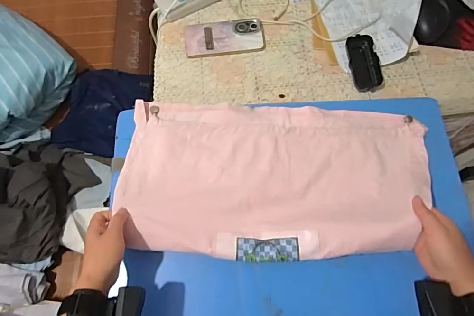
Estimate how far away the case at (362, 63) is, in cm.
65.6
